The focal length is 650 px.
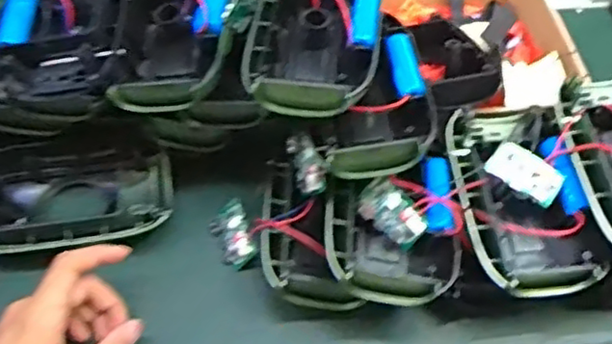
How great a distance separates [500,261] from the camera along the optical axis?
473 mm

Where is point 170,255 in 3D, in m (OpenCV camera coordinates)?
(-0.114, 0.070, 0.549)

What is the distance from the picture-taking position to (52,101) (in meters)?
0.507

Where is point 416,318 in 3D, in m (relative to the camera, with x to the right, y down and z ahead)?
(0.088, 0.116, 0.516)

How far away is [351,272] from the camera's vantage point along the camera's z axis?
0.448 meters

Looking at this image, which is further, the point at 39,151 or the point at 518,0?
the point at 518,0

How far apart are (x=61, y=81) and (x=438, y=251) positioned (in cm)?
31.6

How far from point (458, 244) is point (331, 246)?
0.096 metres

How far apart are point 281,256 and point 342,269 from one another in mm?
53

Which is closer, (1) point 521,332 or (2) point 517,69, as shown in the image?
(1) point 521,332

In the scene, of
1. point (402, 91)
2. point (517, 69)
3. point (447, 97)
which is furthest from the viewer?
point (517, 69)

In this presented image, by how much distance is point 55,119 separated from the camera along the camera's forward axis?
0.529 metres

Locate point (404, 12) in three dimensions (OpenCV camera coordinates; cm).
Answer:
(10.6, -17.3, 69.4)

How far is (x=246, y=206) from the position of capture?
1.759 feet

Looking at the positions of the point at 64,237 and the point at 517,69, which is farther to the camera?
the point at 517,69

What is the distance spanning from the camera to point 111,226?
0.527m

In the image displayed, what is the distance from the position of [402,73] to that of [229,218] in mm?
184

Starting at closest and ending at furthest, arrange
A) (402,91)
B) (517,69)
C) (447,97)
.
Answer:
(402,91) → (447,97) → (517,69)

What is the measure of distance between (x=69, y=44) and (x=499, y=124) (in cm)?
35.3

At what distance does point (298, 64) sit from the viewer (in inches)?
20.09

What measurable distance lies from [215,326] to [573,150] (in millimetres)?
309

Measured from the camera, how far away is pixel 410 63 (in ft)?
1.677

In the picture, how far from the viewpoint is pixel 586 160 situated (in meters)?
0.484
